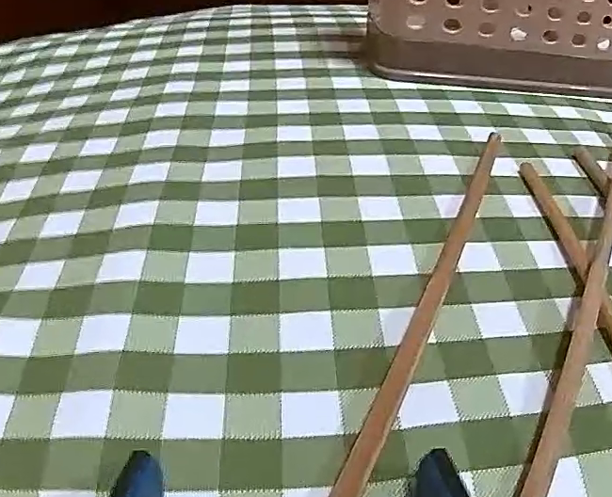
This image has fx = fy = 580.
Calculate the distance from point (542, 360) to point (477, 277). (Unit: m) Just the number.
0.037
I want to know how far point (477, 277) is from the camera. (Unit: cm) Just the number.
17.9
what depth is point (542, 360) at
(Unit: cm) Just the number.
15.2
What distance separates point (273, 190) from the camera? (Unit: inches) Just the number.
8.4
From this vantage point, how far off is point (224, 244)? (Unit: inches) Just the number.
7.5
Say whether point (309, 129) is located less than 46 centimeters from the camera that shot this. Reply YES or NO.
YES
